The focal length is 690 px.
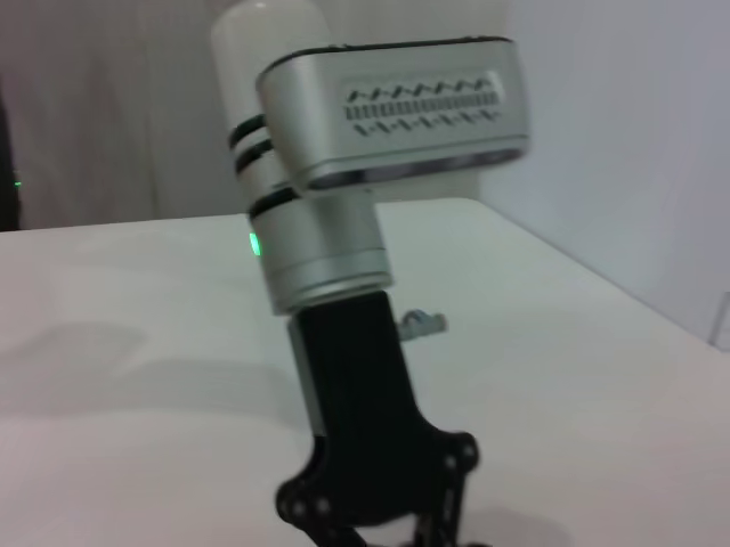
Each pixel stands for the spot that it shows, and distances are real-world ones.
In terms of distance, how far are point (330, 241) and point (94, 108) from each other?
1785 millimetres

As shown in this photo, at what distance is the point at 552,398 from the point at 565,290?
19.7 centimetres

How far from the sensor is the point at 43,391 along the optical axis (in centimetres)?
48.0

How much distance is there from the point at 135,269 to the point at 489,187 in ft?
1.524

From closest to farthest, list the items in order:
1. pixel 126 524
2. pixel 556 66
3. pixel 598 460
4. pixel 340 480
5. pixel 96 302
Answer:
pixel 340 480, pixel 126 524, pixel 598 460, pixel 96 302, pixel 556 66

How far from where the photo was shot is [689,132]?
0.609m

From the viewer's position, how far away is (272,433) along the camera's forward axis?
458mm

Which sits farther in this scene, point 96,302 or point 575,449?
point 96,302

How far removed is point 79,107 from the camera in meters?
1.842

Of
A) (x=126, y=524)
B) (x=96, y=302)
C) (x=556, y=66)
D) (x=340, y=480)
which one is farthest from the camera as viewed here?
(x=556, y=66)

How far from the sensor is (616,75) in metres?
0.682

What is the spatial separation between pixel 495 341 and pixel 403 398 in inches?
12.67

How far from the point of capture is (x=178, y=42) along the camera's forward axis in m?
1.811

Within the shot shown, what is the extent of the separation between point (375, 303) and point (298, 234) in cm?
4.2

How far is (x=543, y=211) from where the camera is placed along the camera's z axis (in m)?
0.803

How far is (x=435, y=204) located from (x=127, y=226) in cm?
37.7

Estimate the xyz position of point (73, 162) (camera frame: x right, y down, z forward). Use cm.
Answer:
(-81.9, -31.1, 191.1)

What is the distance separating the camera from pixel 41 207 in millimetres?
1961

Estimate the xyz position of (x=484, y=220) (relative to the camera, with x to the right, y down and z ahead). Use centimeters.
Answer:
(13.8, -6.8, 85.4)

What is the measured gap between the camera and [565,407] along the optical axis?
509 mm

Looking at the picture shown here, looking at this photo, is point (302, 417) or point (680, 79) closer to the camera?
point (302, 417)

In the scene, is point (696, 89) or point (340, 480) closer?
point (340, 480)

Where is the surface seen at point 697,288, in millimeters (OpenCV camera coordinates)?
(286, 12, 614)
